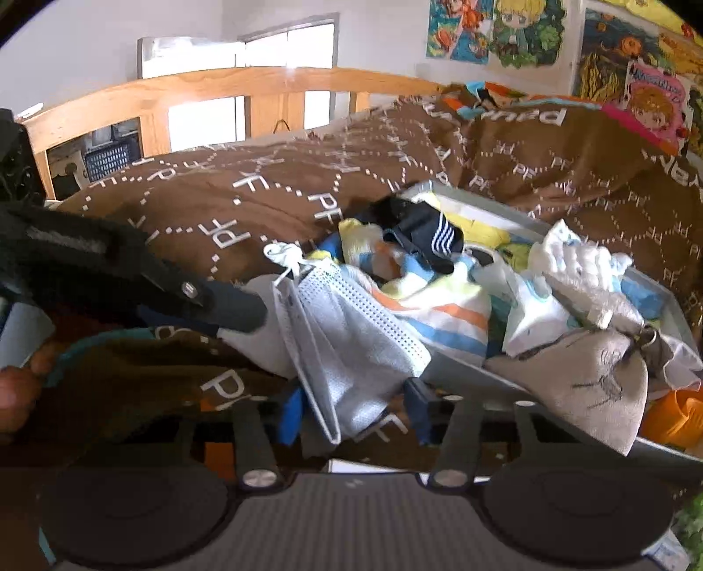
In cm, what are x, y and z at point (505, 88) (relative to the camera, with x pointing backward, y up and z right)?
(-75.8, 66.9, 46.1)

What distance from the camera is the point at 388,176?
0.347 metres

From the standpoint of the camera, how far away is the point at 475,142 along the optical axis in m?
0.496

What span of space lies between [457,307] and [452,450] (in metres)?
0.158

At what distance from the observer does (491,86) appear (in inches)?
29.73

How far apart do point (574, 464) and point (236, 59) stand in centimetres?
233.4

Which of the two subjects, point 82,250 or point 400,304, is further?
point 400,304

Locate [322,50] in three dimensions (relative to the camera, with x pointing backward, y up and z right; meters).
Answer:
(-1.219, 1.238, -0.163)

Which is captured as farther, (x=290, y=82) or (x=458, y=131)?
(x=458, y=131)

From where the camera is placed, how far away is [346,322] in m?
0.151

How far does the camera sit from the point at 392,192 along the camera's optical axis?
0.343m

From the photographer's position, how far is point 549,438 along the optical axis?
0.069 meters

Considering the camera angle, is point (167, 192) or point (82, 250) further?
point (167, 192)

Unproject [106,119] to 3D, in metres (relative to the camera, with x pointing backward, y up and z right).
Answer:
(-0.281, 0.246, -0.328)

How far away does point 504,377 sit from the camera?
0.171 m

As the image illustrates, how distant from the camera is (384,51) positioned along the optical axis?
103.6 cm

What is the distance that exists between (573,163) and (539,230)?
209 mm

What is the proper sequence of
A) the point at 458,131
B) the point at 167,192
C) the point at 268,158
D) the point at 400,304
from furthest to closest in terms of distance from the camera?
the point at 458,131 → the point at 268,158 → the point at 167,192 → the point at 400,304

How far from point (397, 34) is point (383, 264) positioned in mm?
1309

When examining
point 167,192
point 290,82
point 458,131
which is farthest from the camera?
point 458,131

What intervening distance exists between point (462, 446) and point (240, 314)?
112 mm

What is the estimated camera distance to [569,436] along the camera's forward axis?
0.064 meters

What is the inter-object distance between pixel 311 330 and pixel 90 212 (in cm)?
23.3
